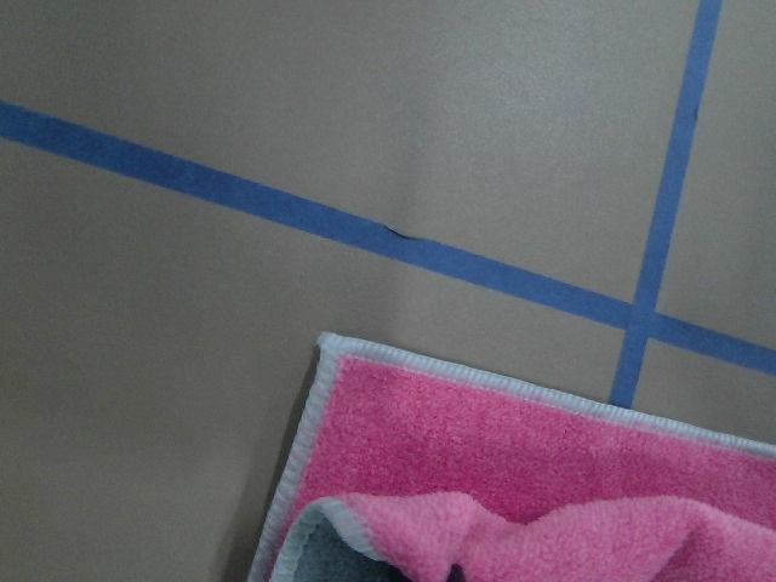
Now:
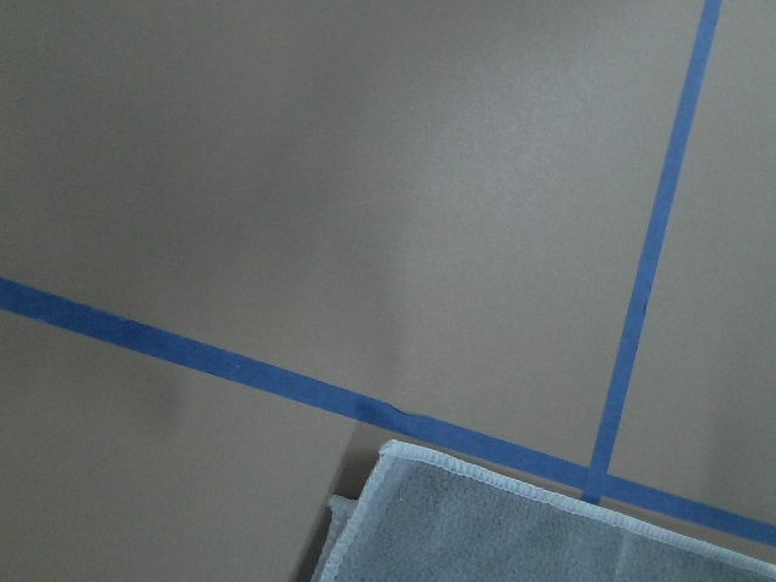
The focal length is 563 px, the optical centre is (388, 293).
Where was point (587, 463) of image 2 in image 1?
[630, 299]
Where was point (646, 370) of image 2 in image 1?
[700, 188]
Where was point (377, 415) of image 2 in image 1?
[369, 237]
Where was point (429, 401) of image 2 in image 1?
[433, 222]
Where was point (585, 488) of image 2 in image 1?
[628, 328]
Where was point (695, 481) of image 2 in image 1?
[761, 323]
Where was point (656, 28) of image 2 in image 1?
out of view
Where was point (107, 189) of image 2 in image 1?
out of view
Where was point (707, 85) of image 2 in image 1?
out of view
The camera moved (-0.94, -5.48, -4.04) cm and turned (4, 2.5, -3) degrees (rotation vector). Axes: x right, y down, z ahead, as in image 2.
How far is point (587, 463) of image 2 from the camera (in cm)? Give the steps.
In image 1: (630, 299)
Lens distortion: small
Without the rotation = (630, 299) rotated by (-4, -2.5, 3) degrees = (601, 350)
Shift in y = 350 - 463 = -113 px
Pixels from centre = 350 - 293 = 57 px
Depth = (focal length · move down - pixels from centre · move ahead) / shift = (563 · (-5.48) - 57 · (-4.04)) / (-113) = (-3085.24 - (-230.28)) / (-113) = -2854.96 / (-113) = 25.3 cm
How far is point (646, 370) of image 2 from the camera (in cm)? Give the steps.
In image 1: (700, 188)
Lens distortion: small
Without the rotation = (700, 188) rotated by (-4, -2.5, 3) degrees = (670, 245)
Shift in y = 245 - 370 = -125 px
Pixels from centre = 245 - 293 = -48 px
Depth = (focal length · move down - pixels from centre · move ahead) / shift = (563 · (-5.48) - (-48) · (-4.04)) / (-125) = (-3085.24 - 193.92) / (-125) = -3279.16 / (-125) = 26.2 cm
